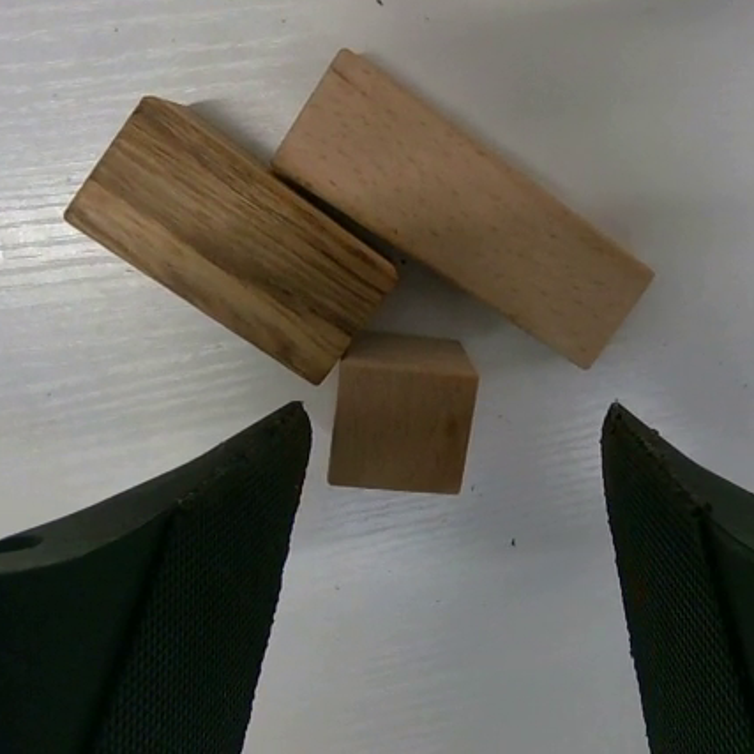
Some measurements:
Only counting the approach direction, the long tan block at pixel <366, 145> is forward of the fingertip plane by 4.6 cm.
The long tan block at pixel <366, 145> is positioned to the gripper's left.
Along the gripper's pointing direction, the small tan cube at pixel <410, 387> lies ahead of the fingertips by 0.5 cm.
